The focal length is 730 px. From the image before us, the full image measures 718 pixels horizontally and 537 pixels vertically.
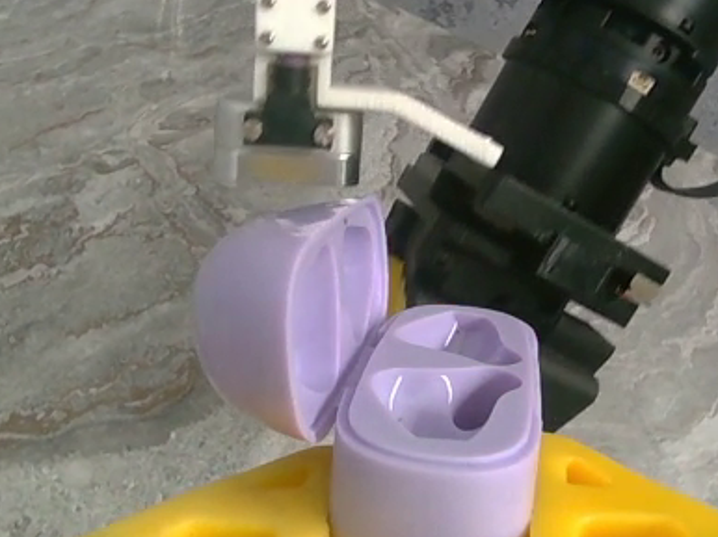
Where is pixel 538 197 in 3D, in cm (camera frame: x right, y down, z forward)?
(4.6, -1.8, 18.5)

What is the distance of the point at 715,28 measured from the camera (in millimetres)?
187

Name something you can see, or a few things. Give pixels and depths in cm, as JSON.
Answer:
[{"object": "lilac charging case", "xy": [438, 484], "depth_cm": 6.1}]

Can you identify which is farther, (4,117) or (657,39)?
(4,117)

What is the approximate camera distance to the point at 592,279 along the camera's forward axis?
187mm

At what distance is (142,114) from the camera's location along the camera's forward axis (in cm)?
46.8

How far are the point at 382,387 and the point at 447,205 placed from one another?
0.13 metres

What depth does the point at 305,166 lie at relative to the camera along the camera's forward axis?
0.601 ft

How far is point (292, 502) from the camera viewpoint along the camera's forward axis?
0.239ft

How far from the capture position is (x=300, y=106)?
0.18 meters

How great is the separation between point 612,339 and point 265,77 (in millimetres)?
316

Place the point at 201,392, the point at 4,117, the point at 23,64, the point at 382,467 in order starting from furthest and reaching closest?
1. the point at 23,64
2. the point at 4,117
3. the point at 201,392
4. the point at 382,467

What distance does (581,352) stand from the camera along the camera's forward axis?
0.646ft

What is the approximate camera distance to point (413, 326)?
0.277ft

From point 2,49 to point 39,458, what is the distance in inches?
11.63

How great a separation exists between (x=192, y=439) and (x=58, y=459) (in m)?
0.05

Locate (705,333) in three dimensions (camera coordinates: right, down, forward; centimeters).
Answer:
(21.6, 4.1, 44.5)

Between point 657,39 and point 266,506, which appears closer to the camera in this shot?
point 266,506
